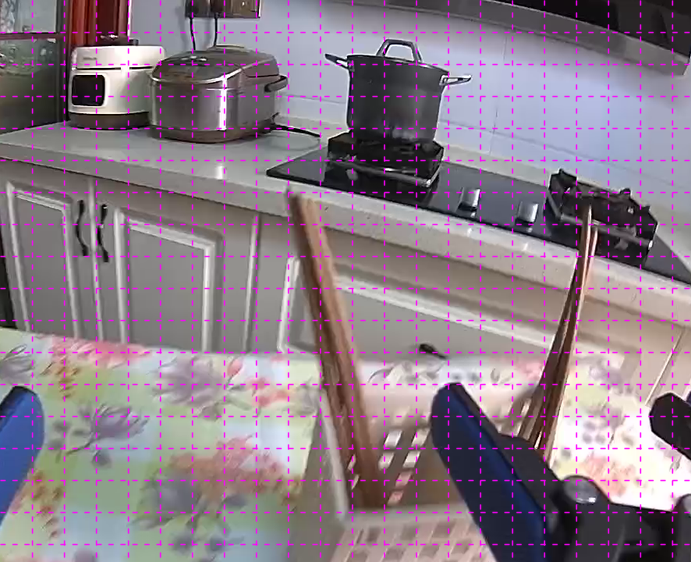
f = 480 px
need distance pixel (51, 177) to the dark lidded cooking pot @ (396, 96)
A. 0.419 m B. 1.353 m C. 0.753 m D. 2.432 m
C
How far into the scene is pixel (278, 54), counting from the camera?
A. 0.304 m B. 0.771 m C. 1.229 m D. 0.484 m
C
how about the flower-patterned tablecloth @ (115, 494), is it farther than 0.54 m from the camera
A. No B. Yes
A
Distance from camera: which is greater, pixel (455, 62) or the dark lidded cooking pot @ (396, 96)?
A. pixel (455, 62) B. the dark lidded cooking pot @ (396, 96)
A
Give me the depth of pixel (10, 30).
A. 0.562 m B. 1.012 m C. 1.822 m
B
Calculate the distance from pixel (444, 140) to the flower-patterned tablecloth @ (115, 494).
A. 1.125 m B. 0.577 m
A
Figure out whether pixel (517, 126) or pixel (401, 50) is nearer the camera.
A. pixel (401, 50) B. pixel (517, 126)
A
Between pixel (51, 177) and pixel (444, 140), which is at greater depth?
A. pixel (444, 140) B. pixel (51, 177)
A
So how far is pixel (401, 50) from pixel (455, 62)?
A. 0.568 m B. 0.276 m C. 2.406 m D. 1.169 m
B
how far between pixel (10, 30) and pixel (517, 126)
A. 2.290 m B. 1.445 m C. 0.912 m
B
